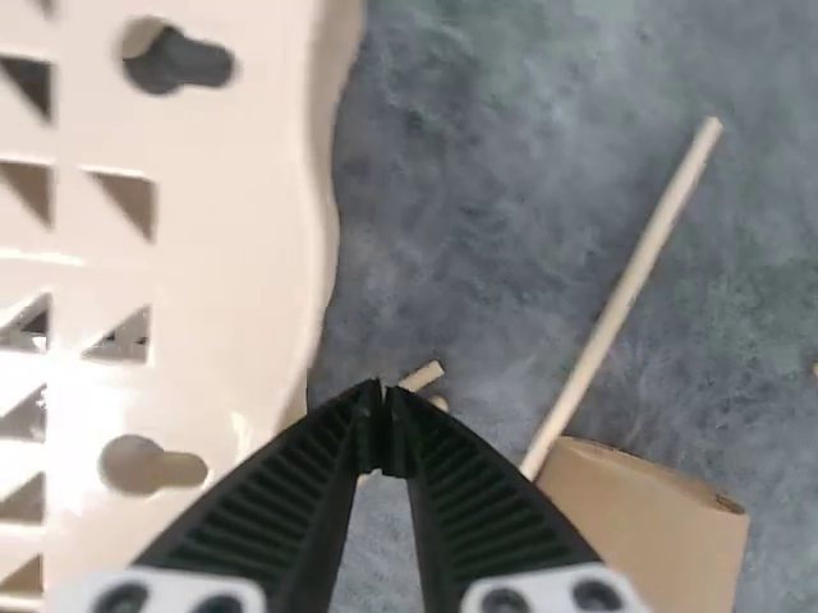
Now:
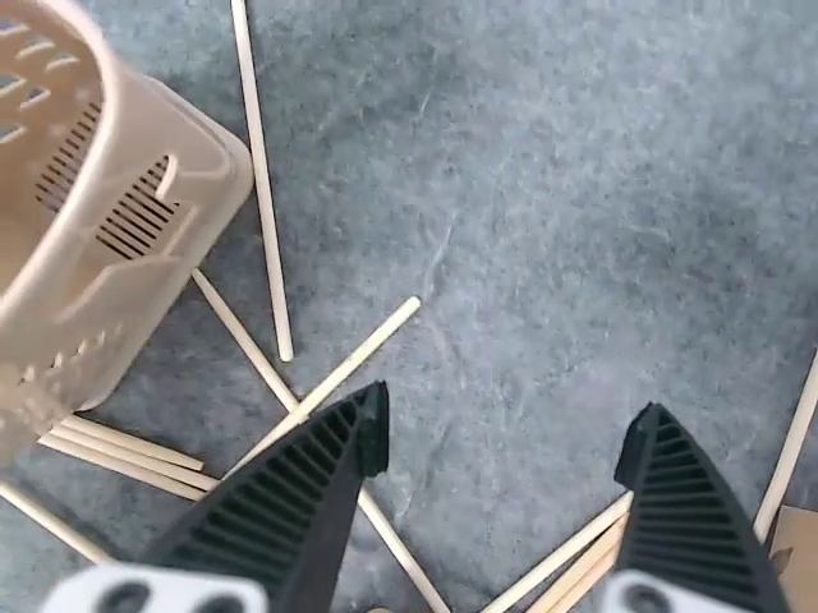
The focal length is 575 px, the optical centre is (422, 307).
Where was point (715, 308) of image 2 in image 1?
[523, 167]
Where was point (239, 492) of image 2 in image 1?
on the gripper
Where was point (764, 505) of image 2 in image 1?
[542, 431]
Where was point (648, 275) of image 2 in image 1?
[440, 104]
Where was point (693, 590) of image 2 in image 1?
on the gripper
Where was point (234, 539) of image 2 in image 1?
on the gripper
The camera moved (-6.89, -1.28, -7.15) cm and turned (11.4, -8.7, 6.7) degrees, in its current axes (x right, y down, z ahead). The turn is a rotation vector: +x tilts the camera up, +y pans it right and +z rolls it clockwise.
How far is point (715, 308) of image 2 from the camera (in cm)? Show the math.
In image 1: (523, 167)
Lens distortion: small
Without the rotation = (523, 167) rotated by (-11.4, 8.7, -6.7) degrees = (601, 265)
Shift in x = 601 - 715 = -114 px
Pixels from centre = 601 - 422 = 179 px
Depth = (focal length * move right - pixels from centre * move ahead) / shift = (575 * (-6.89) - 179 * (-7.15)) / (-114) = (-3961.75 - (-1279.85)) / (-114) = -2681.9 / (-114) = 23.5 cm
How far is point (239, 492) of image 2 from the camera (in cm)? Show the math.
In image 1: it moves with the camera, so can't triangulate
Depth ≈ 9.4 cm
